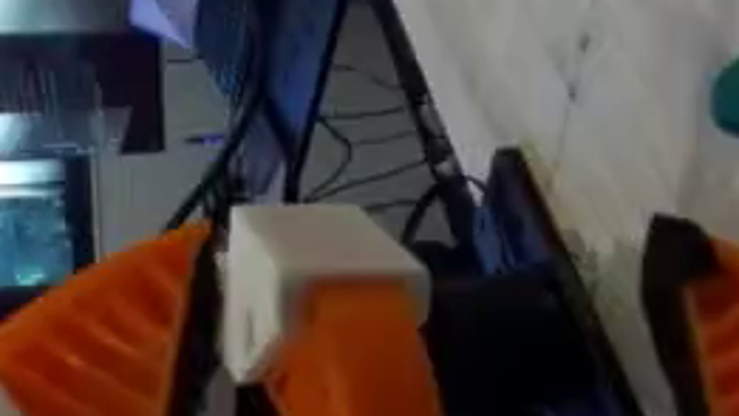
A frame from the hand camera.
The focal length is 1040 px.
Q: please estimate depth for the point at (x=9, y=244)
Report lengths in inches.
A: 149.9in
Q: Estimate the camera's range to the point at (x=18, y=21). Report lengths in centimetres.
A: 199.1cm
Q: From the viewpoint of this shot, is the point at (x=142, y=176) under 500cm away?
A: yes
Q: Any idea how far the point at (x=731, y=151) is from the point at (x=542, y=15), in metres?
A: 0.167m
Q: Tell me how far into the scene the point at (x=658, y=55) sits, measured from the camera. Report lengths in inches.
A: 15.2in
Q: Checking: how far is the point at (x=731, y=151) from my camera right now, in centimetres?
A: 34.5cm
